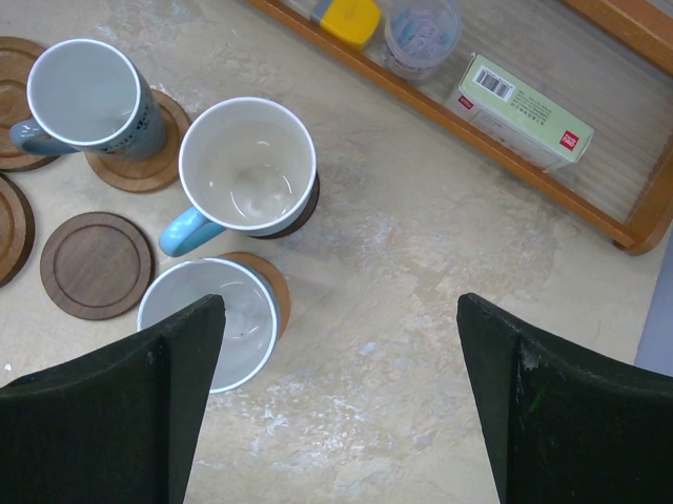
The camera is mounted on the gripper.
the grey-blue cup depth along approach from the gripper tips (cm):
20
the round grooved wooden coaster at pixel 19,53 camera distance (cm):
34
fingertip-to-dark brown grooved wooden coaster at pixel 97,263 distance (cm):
28
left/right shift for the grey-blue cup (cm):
19 to the left
